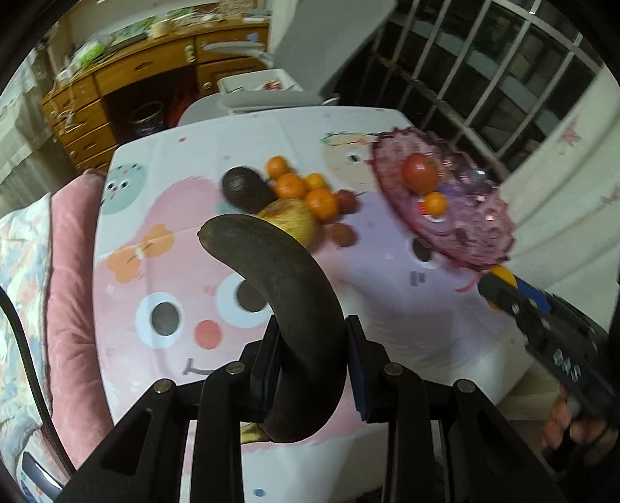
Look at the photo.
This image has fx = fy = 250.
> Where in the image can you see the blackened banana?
[284, 310]
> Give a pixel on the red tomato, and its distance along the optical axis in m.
[420, 174], 0.326 m
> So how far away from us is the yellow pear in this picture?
0.258 m
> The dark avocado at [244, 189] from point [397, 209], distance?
0.184 m
